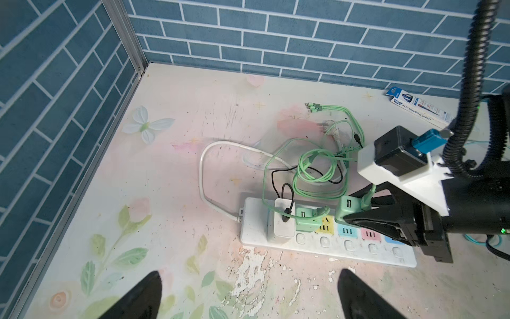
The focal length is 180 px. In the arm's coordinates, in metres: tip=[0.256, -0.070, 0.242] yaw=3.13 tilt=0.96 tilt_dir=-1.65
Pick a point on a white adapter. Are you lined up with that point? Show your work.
White adapter: at (280, 229)
Spot straight below the gripper: (232, 277)
Error right in the image ≈ 0.063 m
Error up in the image ≈ 0.056 m
Image right, in the arm's axes = (cos(yaw), sin(yaw)) = (cos(3.13), sin(3.13)) = (-1.000, 0.012)
Image up, in the arm's axes = (-sin(yaw), cos(yaw)) = (-0.012, -1.000)
Move = error right × image right + error up × image up = 0.063 × (-1.000, 0.012) + 0.056 × (-0.012, -1.000) = (-0.064, -0.055) m
New position = tip + move = (0.256, -0.070) + (-0.064, -0.055) = (0.192, -0.125) m
Length of the move = √((-0.064)² + (-0.055)²) = 0.084 m
Lined up (within 0.02 m)? 0.084 ≥ 0.02, so no
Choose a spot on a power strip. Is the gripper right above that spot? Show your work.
Power strip: at (353, 243)
Spot straight below the gripper: (232, 277)
Error right in the image ≈ 0.207 m
Error up in the image ≈ 0.047 m
Image right, in the arm's axes = (cos(yaw), sin(yaw)) = (cos(3.13), sin(3.13)) = (-1.000, 0.012)
Image up, in the arm's axes = (-sin(yaw), cos(yaw)) = (-0.012, -1.000)
Move = error right × image right + error up × image up = 0.207 × (-1.000, 0.012) + 0.047 × (-0.012, -1.000) = (-0.208, -0.045) m
New position = tip + move = (0.256, -0.070) + (-0.208, -0.045) = (0.048, -0.115) m
Length of the move = √((-0.208)² + (-0.045)²) = 0.213 m
Lined up (within 0.02 m)? 0.213 ≥ 0.02, so no
